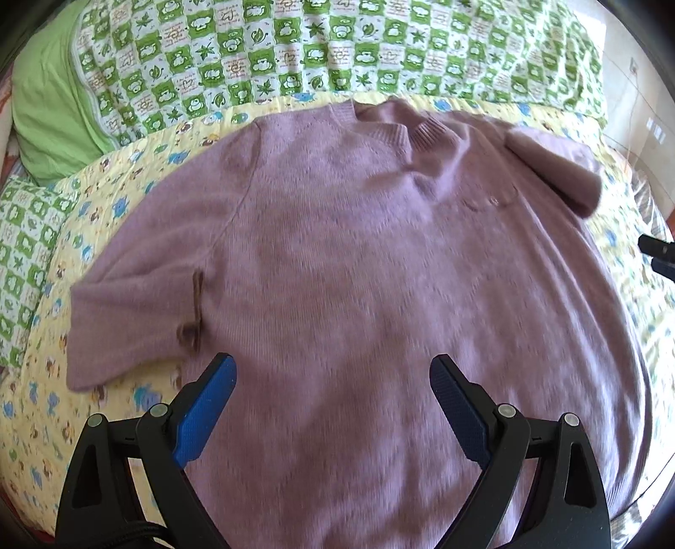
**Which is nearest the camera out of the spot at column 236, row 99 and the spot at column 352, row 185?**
The spot at column 352, row 185.

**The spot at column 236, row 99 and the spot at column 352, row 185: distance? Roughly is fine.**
About 271 millimetres.

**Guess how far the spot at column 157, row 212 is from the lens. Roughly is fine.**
About 242 millimetres.

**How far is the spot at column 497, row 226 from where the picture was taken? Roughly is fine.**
About 234 millimetres.

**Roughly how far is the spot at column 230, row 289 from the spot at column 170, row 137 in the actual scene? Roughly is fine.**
About 303 millimetres.

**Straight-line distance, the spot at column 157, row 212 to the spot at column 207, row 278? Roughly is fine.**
About 127 millimetres.

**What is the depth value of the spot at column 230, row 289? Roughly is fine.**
About 205 millimetres.

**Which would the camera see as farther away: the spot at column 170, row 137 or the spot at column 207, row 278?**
The spot at column 170, row 137.

